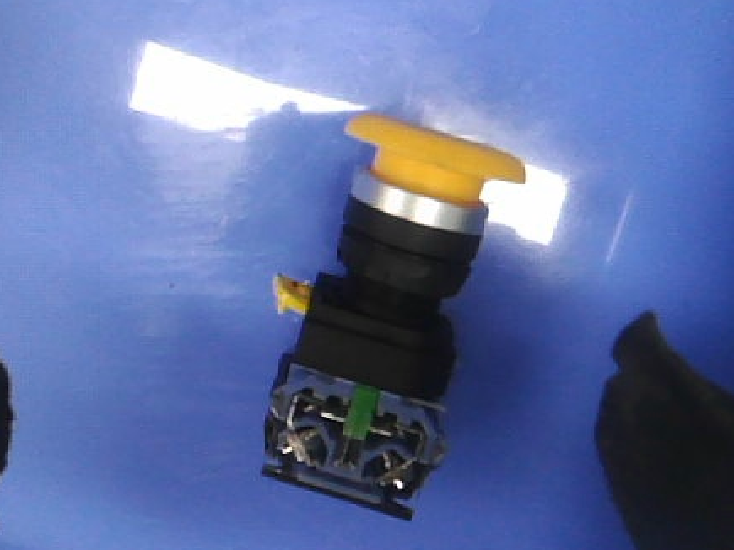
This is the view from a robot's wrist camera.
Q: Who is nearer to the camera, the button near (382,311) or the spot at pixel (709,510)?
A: Going with the spot at pixel (709,510).
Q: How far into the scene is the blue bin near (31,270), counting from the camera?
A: Estimated at 0.192 m.
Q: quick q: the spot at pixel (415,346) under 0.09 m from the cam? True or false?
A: false
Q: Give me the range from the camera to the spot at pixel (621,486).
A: It's roughly 0.112 m from the lens.
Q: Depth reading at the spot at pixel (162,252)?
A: I'd say 0.192 m.
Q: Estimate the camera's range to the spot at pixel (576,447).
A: Looks like 0.200 m.
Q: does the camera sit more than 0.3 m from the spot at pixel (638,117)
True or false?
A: false
